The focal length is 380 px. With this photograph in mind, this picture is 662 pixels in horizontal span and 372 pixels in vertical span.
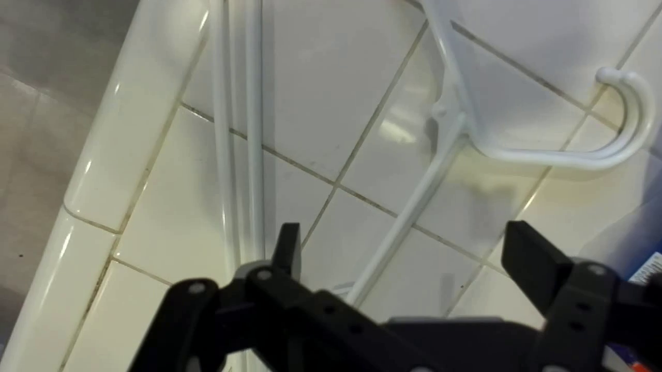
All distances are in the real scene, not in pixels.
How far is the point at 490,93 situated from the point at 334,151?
0.10 meters

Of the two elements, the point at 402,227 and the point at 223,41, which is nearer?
the point at 223,41

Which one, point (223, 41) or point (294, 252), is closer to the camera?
point (294, 252)

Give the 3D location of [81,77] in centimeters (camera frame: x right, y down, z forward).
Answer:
(-62.8, -27.8, 94.5)

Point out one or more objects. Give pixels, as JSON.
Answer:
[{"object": "hangers", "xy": [413, 206]}]

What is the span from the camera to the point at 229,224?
0.24m

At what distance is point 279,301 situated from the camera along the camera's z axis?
10.0cm

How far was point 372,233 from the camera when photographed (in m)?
0.25

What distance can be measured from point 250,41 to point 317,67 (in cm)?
4.0

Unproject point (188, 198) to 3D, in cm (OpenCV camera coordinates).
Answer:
(-9.1, 0.6, 23.8)

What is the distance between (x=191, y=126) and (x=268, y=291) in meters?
0.15

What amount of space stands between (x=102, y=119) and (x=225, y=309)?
0.571 feet

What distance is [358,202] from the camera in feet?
0.79

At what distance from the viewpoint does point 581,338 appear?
80 millimetres

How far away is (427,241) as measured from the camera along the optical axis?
0.25 meters

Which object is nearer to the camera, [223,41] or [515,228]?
[515,228]

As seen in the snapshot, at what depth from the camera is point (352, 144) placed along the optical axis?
0.758ft

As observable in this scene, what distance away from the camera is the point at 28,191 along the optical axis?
1023 mm
